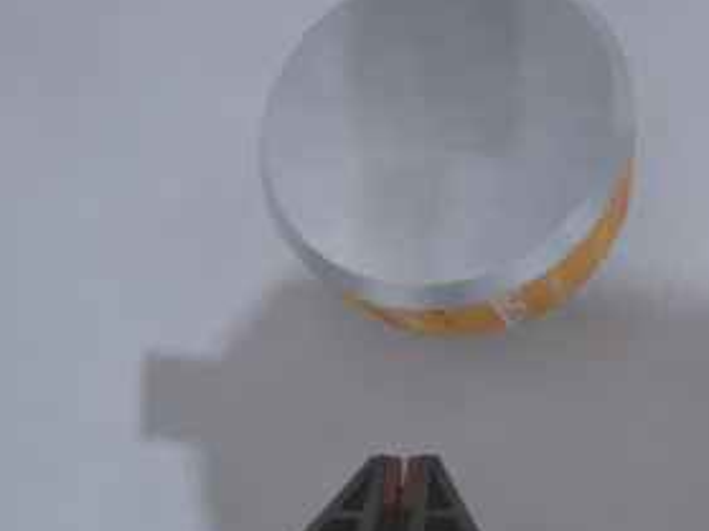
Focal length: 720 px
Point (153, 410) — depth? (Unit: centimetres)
around 19.9 cm

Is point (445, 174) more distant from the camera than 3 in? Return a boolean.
true

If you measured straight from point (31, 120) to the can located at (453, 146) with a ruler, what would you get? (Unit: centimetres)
around 15.2 cm

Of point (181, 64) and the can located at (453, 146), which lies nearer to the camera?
the can located at (453, 146)

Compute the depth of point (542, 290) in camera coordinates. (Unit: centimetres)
around 15.1 cm

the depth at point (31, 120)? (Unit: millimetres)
around 245 mm

